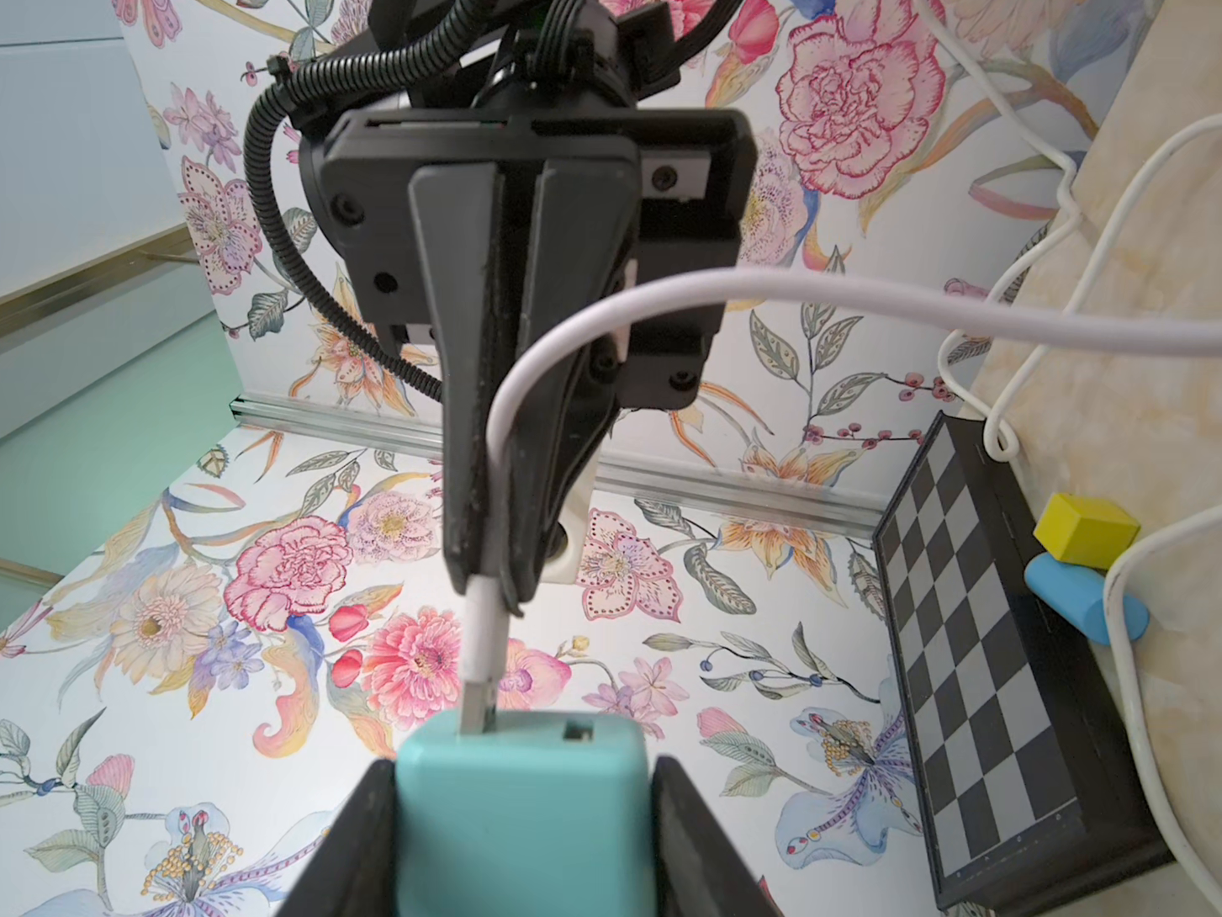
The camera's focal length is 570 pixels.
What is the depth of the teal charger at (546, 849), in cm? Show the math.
True size ≈ 3.7 cm
Edges: (396, 849), (653, 849)
Size in the image = 653 − 396 = 257 px
Depth = focal length × true size / size in the image = 570 × 3.7 / 257 = 8.2 cm
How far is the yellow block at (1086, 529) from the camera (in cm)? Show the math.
True size ≈ 3.9 cm
Edges: (1070, 562), (1102, 498)
Size in the image = √((1102 − 1070)² + (562 − 498)²) = 72 px
Depth = focal length × true size / size in the image = 570 × 3.9 / 72 = 30.9 cm
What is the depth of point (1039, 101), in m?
0.462
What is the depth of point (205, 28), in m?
0.624
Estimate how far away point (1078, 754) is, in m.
0.295
